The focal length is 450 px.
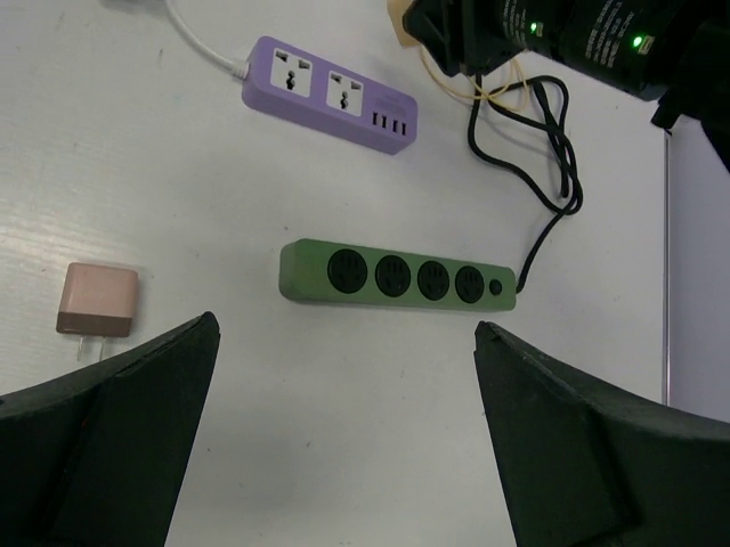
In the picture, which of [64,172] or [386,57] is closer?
[64,172]

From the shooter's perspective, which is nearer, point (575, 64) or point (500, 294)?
point (575, 64)

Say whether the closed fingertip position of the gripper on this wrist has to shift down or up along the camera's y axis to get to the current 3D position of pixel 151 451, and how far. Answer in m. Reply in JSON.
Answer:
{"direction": "down", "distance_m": 0.023}

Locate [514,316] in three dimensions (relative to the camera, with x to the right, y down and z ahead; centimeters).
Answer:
(17.1, 4.5, 50.4)

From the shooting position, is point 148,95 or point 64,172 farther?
point 148,95

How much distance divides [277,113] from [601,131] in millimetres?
500

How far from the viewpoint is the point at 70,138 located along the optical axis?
30.3cm

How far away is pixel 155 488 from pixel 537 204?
0.534m

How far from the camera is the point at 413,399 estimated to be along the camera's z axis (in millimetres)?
421

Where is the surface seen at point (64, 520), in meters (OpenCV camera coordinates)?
(-0.050, 0.041, 0.074)

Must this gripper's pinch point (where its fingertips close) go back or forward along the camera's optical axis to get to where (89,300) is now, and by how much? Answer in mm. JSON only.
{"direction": "forward", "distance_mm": 127}

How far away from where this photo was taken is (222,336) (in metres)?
0.340

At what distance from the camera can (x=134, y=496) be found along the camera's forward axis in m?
0.096

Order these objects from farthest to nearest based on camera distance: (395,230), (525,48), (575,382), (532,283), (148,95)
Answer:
(532,283)
(395,230)
(148,95)
(525,48)
(575,382)

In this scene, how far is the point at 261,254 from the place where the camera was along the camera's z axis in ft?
1.190

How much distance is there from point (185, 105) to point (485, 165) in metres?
0.322

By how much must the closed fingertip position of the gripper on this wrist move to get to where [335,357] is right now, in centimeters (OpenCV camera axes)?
(-1.8, 5.2, 23.6)

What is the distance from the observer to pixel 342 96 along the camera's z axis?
385 millimetres

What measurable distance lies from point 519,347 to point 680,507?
0.060 m

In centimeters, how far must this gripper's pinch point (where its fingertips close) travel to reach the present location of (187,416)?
5.4

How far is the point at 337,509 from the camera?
370mm

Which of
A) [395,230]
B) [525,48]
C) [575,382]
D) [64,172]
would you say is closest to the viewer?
[575,382]

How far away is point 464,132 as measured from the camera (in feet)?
1.632

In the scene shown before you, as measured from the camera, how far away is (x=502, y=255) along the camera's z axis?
506 millimetres

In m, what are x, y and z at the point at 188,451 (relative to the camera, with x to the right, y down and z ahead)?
(-0.050, 0.050, 0.127)

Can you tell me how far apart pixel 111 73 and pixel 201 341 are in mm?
284
